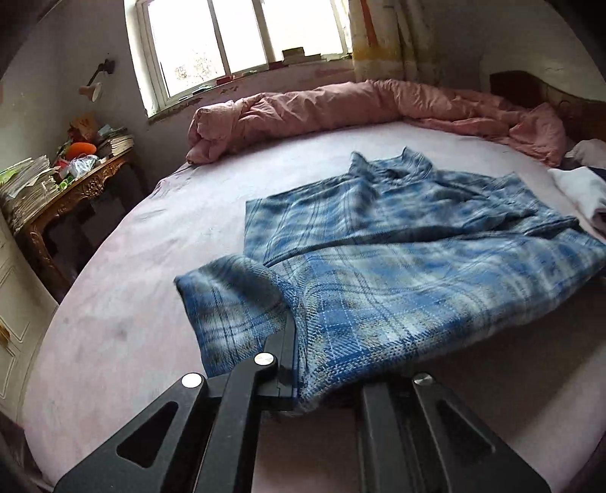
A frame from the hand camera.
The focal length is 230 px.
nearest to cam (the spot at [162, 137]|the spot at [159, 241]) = The spot at [159, 241].
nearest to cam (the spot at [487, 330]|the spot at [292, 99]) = The spot at [487, 330].
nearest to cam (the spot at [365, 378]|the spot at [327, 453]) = The spot at [365, 378].
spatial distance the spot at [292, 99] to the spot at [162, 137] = 31 inches.
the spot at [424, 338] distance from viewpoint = 3 inches.
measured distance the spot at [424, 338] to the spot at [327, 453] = 4 inches.
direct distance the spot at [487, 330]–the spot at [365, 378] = 3 inches.
